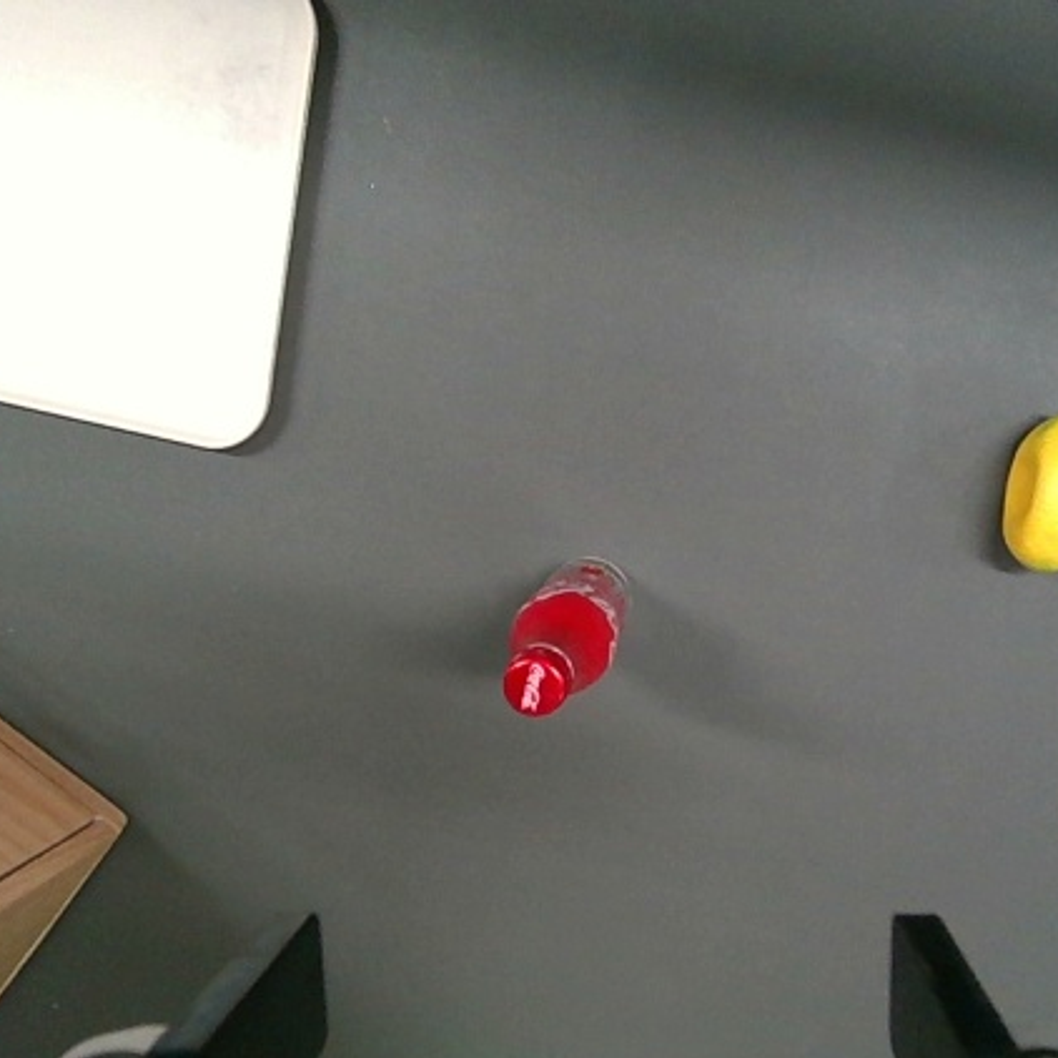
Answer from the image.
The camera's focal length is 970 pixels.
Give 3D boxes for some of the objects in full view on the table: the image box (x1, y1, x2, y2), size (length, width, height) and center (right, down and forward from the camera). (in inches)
1. red bottle: [504, 559, 629, 717], [1.7, 1.7, 7.5], [1.1, 1.7, 19.6] in

